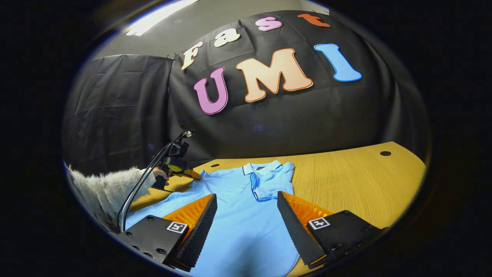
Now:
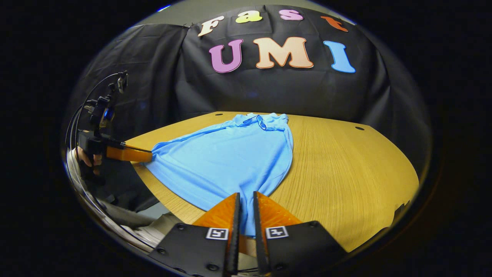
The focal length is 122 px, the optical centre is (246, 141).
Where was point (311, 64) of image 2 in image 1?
[310, 82]
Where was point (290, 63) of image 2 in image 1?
[285, 86]
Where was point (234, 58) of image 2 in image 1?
[220, 93]
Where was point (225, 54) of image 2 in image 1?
[210, 90]
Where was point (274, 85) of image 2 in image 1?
[272, 121]
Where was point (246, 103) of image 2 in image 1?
[246, 148]
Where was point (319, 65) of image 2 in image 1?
[320, 80]
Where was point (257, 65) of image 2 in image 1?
[246, 98]
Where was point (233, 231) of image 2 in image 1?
on the gripper
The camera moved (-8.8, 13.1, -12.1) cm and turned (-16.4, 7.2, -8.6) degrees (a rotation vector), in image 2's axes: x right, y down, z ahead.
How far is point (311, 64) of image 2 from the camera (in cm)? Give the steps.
Same point in image 1: (310, 82)
Lens distortion: too large to triangulate
Estimated depth: about 51.3 cm
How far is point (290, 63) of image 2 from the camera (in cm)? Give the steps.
Same point in image 1: (285, 86)
Lens distortion: too large to triangulate
Estimated depth: about 56.1 cm
